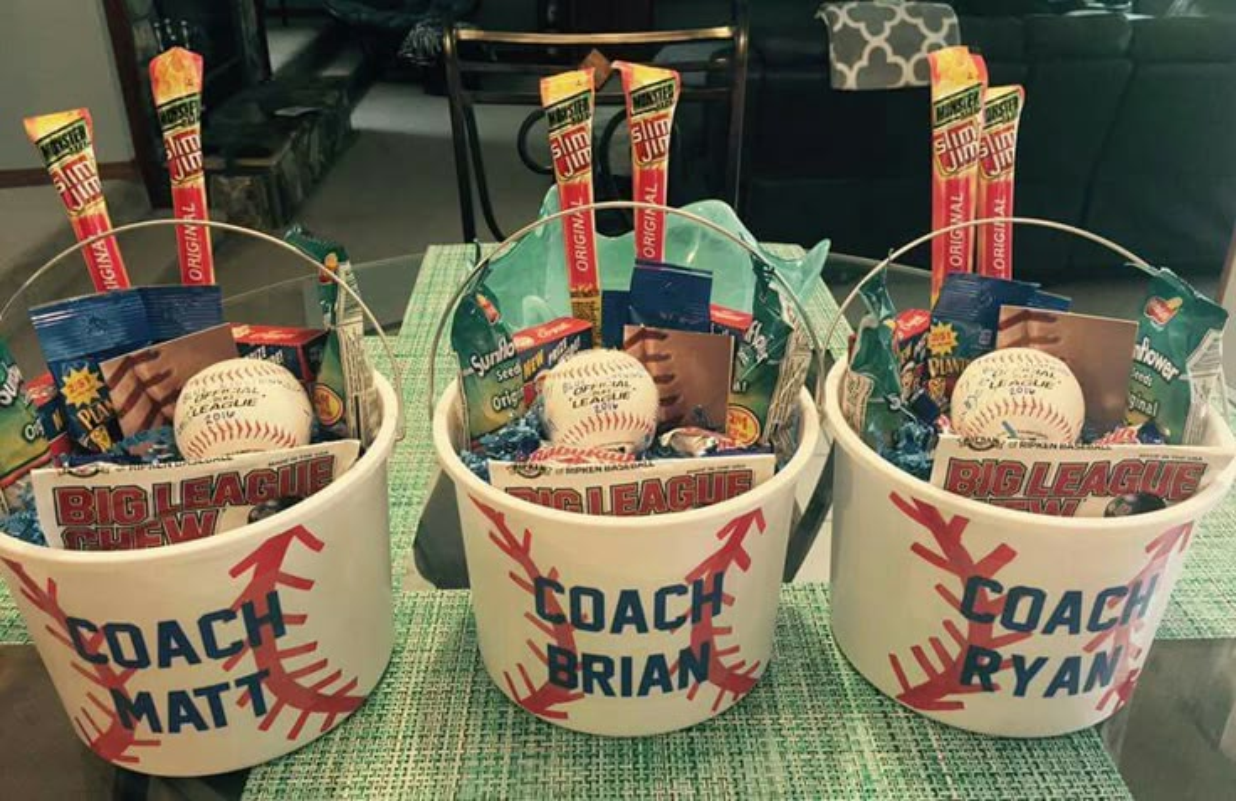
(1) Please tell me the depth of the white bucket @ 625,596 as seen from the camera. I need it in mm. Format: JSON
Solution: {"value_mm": 814}
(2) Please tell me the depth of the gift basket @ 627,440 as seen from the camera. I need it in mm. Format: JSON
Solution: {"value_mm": 887}
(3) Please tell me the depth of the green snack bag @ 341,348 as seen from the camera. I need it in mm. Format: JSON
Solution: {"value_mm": 890}
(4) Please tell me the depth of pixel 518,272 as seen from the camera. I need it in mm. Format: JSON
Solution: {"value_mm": 1111}
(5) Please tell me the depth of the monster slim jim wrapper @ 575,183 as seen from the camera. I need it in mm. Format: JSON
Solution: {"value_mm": 914}
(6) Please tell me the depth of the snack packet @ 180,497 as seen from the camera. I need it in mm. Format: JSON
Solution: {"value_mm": 797}
